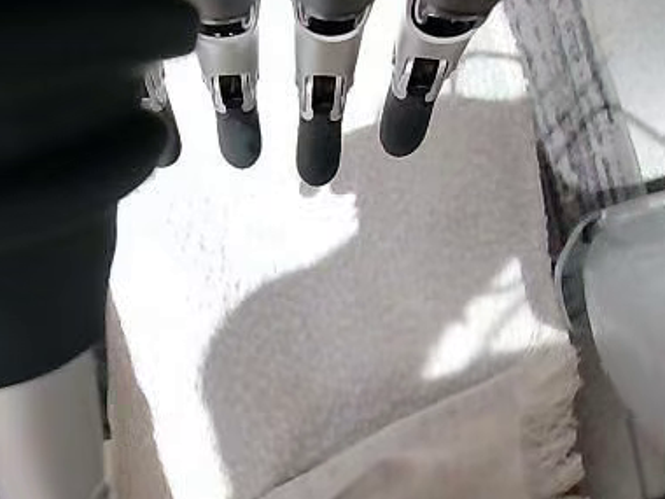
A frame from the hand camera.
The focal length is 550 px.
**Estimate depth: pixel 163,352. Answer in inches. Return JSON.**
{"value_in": 12.6}

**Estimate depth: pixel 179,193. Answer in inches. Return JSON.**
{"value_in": 13.0}

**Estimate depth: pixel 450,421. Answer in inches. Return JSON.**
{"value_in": 14.6}

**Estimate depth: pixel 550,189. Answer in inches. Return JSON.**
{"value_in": 16.6}

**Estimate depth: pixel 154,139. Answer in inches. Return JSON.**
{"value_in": 2.5}

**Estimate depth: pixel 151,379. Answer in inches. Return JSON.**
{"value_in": 12.5}

